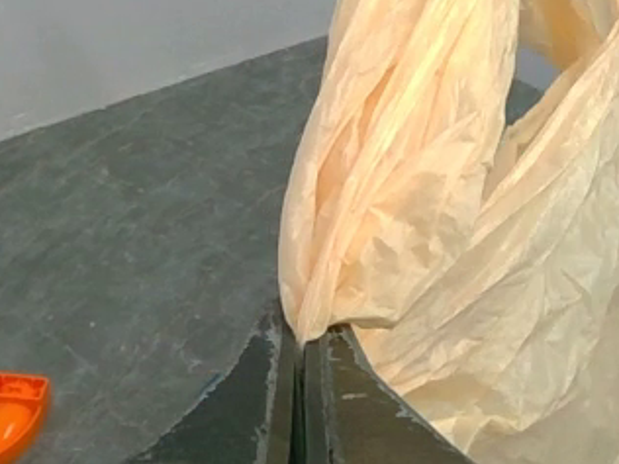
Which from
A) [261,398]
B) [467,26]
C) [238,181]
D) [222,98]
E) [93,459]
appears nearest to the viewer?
[261,398]

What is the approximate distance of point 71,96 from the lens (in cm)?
69.4

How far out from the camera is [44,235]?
22.56 inches

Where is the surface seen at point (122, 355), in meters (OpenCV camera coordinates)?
(-0.109, 0.071, 0.495)

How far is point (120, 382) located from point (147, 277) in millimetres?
92

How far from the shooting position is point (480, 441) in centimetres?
15.9

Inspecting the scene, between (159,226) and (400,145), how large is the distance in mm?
476

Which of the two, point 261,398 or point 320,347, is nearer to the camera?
point 261,398

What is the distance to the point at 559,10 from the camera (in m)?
0.18

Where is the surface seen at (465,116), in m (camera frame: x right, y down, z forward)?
(0.026, -0.019, 0.140)

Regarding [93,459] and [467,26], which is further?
[93,459]

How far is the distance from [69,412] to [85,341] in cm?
5.5

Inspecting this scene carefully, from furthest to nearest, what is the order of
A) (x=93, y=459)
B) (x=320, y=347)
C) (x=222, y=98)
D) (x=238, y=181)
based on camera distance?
(x=222, y=98), (x=238, y=181), (x=93, y=459), (x=320, y=347)

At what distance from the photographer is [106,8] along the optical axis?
2.232ft

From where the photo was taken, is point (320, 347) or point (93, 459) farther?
point (93, 459)

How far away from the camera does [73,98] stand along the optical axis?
697 millimetres

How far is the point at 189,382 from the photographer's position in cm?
48.3

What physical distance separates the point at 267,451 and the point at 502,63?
89 millimetres

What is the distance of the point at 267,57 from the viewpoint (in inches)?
32.48

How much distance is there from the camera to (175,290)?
1.781 feet

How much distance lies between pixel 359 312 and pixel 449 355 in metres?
0.03

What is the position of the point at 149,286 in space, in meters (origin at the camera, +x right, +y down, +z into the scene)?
(-0.102, 0.035, 0.545)

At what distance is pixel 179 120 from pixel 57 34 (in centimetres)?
11.9
